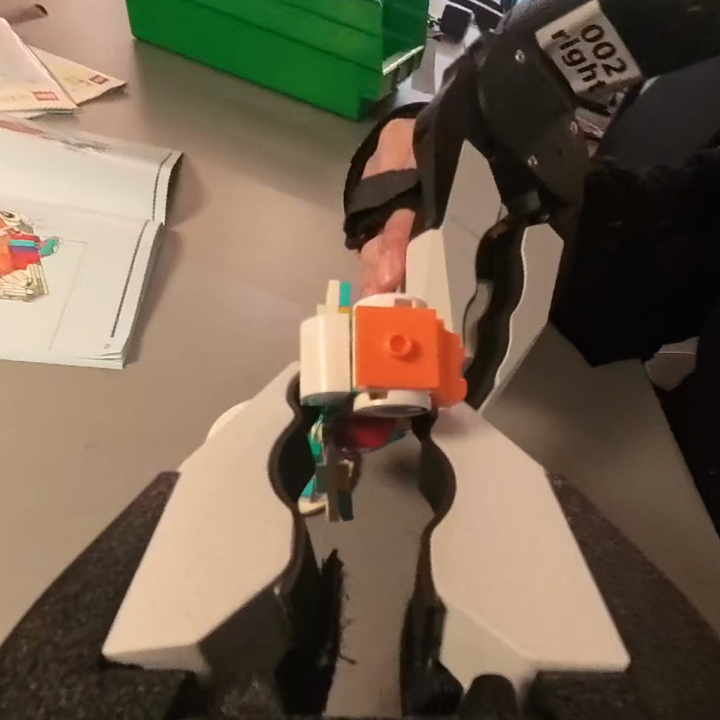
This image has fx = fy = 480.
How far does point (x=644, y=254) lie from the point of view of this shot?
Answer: 33.6 cm.
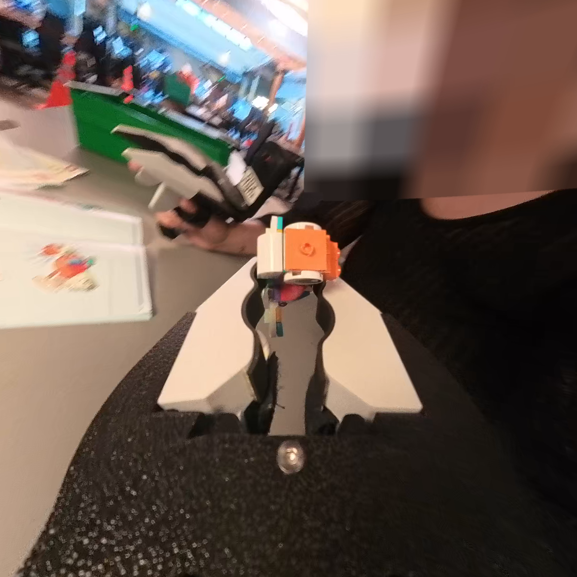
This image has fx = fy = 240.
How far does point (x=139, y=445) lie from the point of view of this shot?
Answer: 5.5 cm.
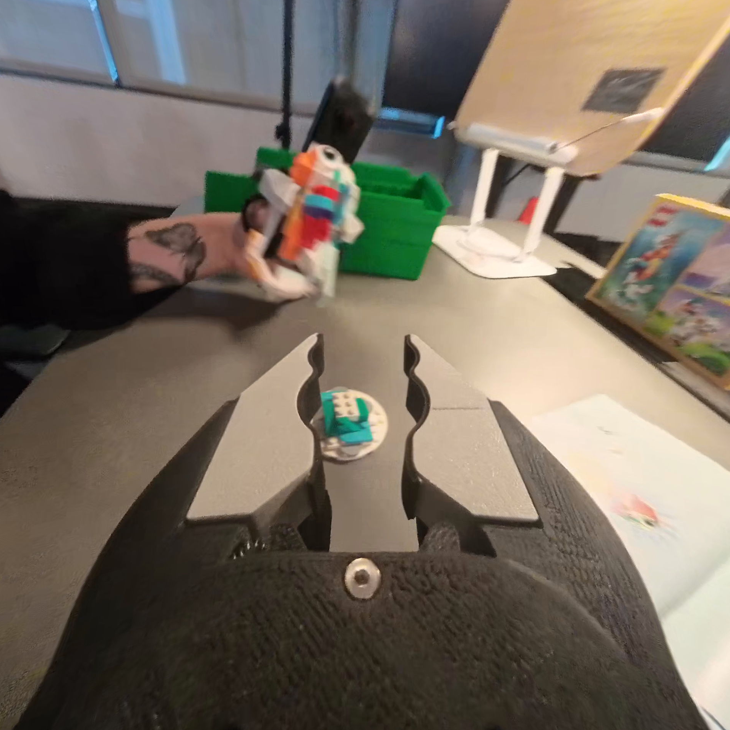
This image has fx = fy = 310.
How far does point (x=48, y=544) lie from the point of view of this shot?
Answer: 15.3 cm.
